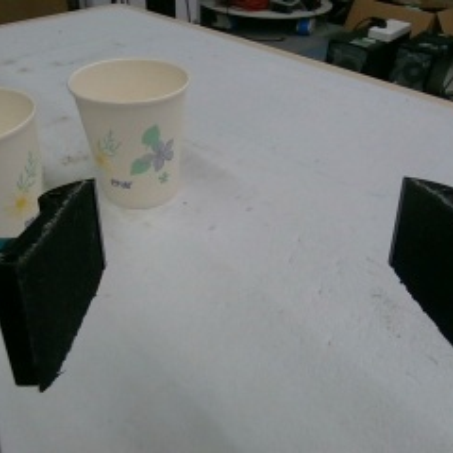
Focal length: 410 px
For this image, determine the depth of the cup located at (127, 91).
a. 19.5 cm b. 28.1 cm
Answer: b. 28.1 cm
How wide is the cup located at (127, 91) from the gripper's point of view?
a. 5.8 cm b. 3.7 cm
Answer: a. 5.8 cm
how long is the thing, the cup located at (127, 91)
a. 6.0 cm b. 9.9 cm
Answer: b. 9.9 cm
